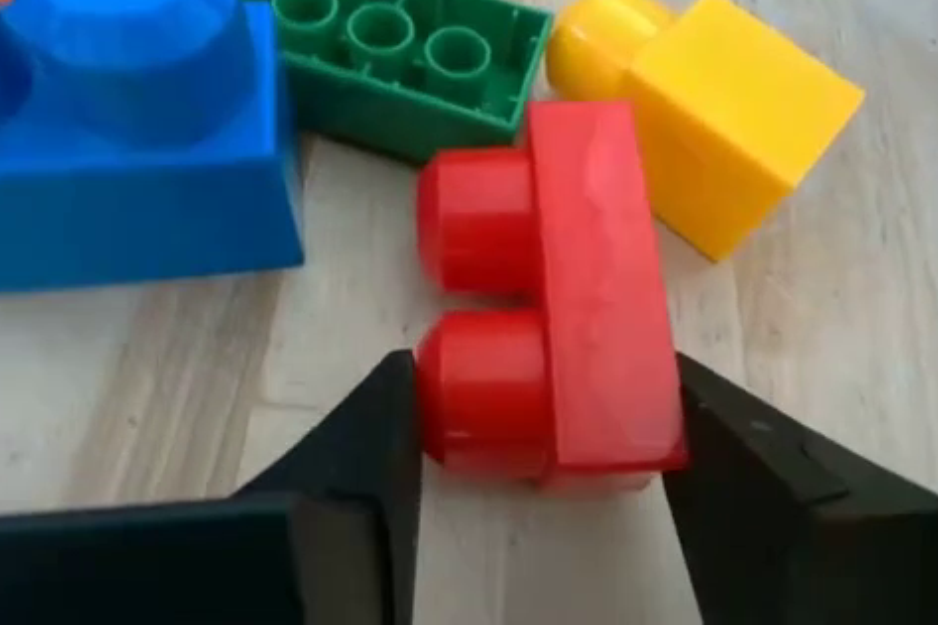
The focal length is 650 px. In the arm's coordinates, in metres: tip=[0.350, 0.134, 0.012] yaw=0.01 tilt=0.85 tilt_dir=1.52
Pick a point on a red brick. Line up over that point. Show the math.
Red brick: pixel (548, 288)
Spot straight below the gripper: (544, 382)
Error right in the picture ≈ -0.002 m
Error up in the picture ≈ 0.008 m
Picture right, in the arm's axes = (cos(yaw), sin(yaw)) = (cos(0.01), sin(0.01)) = (1.000, 0.010)
Picture up, in the arm's axes = (-sin(yaw), cos(yaw)) = (-0.010, 1.000)
Move = error right × picture right + error up × picture up = -0.002 × (1.000, 0.010) + 0.008 × (-0.010, 1.000) = (-0.002, 0.008) m
New position = tip + move = (0.350, 0.134) + (-0.002, 0.008) = (0.348, 0.142) m
Distance to move = √((-0.002)² + 0.008²) = 0.008 m
Lined up before the move (within 0.02 m)? 0.008 < 0.02, so yes
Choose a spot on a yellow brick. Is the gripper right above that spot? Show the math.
Yellow brick: pixel (712, 90)
Spot straight below the gripper: (544, 382)
Error right in the picture ≈ 0.029 m
Error up in the picture ≈ 0.049 m
Picture right, in the arm's axes = (cos(yaw), sin(yaw)) = (cos(0.01), sin(0.01)) = (1.000, 0.010)
Picture up, in the arm's axes = (-sin(yaw), cos(yaw)) = (-0.010, 1.000)
Move = error right × picture right + error up × picture up = 0.029 × (1.000, 0.010) + 0.049 × (-0.010, 1.000) = (0.029, 0.049) m
New position = tip + move = (0.350, 0.134) + (0.029, 0.049) = (0.379, 0.183) m
Distance to move = √(0.029² + 0.049²) = 0.057 m
Lined up (within 0.02 m)? 0.057 ≥ 0.02, so no
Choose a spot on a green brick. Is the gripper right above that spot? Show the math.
Green brick: pixel (387, 40)
Spot straight below the gripper: (544, 382)
Error right in the picture ≈ -0.030 m
Error up in the picture ≈ 0.066 m
Picture right, in the arm's axes = (cos(yaw), sin(yaw)) = (cos(0.01), sin(0.01)) = (1.000, 0.010)
Picture up, in the arm's axes = (-sin(yaw), cos(yaw)) = (-0.010, 1.000)
Move = error right × picture right + error up × picture up = -0.030 × (1.000, 0.010) + 0.066 × (-0.010, 1.000) = (-0.031, 0.066) m
New position = tip + move = (0.350, 0.134) + (-0.031, 0.066) = (0.319, 0.200) m
Distance to move = √((-0.031)² + 0.066²) = 0.073 m
Lined up (within 0.02 m)? 0.073 ≥ 0.02, so no
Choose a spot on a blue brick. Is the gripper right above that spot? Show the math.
Blue brick: pixel (60, 110)
Spot straight below the gripper: (544, 382)
Error right in the picture ≈ -0.073 m
Error up in the picture ≈ 0.027 m
Picture right, in the arm's axes = (cos(yaw), sin(yaw)) = (cos(0.01), sin(0.01)) = (1.000, 0.010)
Picture up, in the arm's axes = (-sin(yaw), cos(yaw)) = (-0.010, 1.000)
Move = error right × picture right + error up × picture up = -0.073 × (1.000, 0.010) + 0.027 × (-0.010, 1.000) = (-0.073, 0.026) m
New position = tip + move = (0.350, 0.134) + (-0.073, 0.026) = (0.277, 0.160) m
Distance to move = √((-0.073)² + 0.026²) = 0.077 m
Lined up (within 0.02 m)? 0.077 ≥ 0.02, so no
